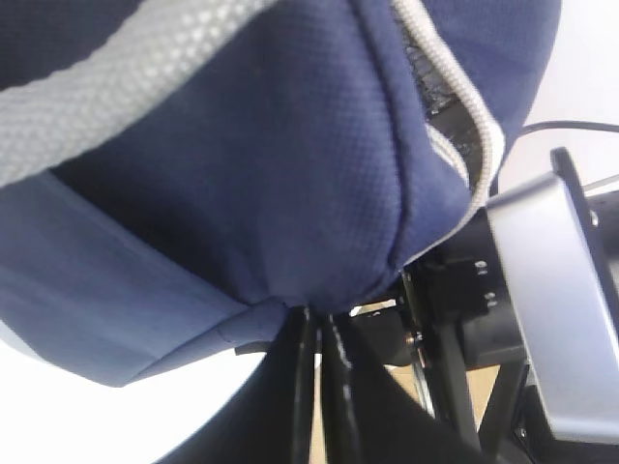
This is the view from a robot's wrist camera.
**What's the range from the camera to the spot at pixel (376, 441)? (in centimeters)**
The depth is 6.5cm.

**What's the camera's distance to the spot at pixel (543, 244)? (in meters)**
Roughly 0.130m from the viewpoint.

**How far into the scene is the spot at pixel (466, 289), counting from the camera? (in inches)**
6.7in.

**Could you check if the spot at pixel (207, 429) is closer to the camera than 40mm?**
no

